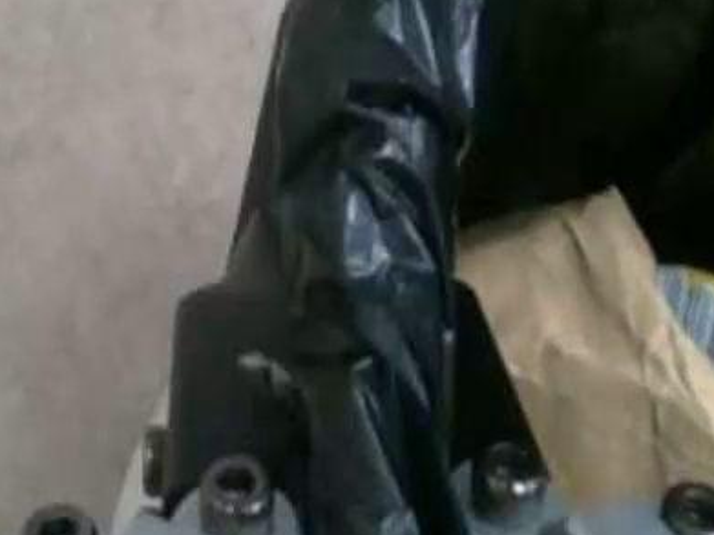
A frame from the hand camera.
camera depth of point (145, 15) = 36.4 cm
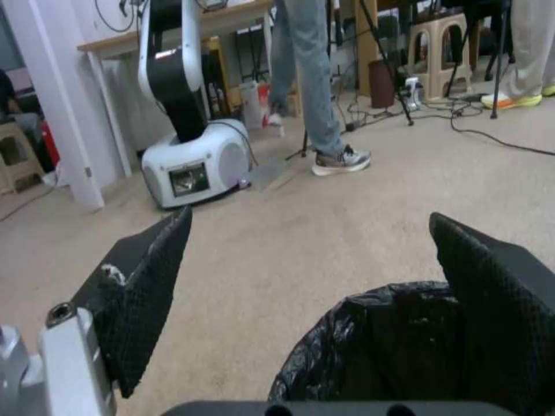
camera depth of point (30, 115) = 266.2 cm
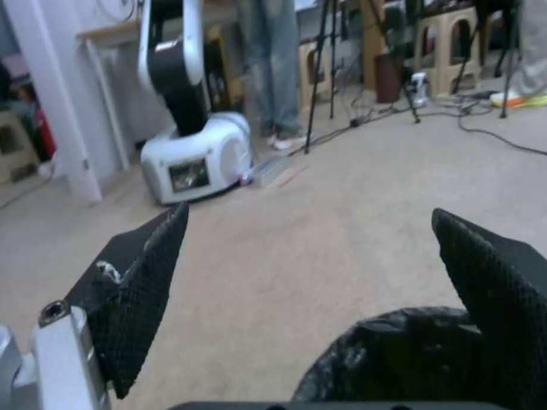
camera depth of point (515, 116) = 137.5 cm
